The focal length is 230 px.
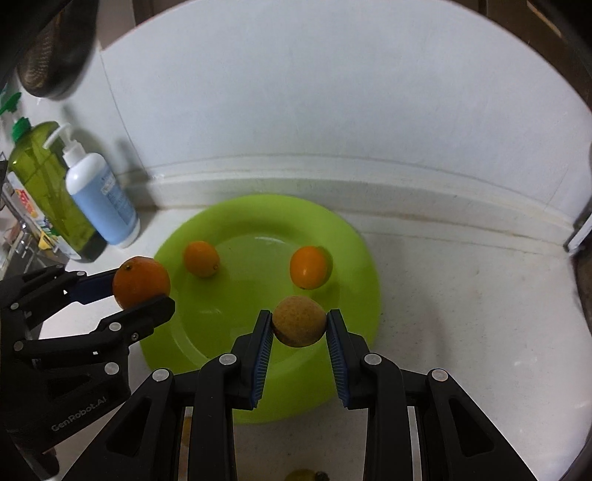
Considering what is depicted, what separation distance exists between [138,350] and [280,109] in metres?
0.266

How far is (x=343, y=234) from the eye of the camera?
209mm

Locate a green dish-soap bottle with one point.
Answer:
[41,181]

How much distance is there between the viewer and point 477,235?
0.733ft

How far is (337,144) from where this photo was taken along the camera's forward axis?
0.209 m

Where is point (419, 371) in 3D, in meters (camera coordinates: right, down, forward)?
(0.100, 0.104, 0.142)

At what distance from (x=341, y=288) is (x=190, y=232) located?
0.537ft

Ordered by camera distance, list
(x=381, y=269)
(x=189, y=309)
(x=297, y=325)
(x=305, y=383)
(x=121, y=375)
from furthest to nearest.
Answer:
(x=381, y=269) > (x=189, y=309) > (x=305, y=383) > (x=297, y=325) > (x=121, y=375)

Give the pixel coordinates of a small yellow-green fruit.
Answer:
(305, 475)

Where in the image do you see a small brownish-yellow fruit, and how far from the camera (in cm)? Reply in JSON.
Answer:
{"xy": [299, 320], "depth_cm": 10.0}

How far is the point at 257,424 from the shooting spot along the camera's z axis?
0.126 metres

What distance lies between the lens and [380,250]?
0.219 meters

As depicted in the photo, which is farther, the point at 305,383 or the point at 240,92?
the point at 240,92

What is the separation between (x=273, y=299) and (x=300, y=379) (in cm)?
7.3

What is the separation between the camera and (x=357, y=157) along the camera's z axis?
21.7 centimetres

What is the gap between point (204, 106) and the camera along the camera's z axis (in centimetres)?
18.7

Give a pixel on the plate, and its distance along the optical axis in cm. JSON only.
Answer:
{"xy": [355, 259], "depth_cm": 19.1}

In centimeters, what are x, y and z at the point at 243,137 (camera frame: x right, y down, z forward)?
(-5.4, -10.7, 21.5)

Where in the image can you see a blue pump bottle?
[100,196]

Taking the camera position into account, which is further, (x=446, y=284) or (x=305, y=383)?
(x=446, y=284)

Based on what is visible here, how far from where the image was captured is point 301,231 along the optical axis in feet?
0.736

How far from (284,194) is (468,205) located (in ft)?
0.720
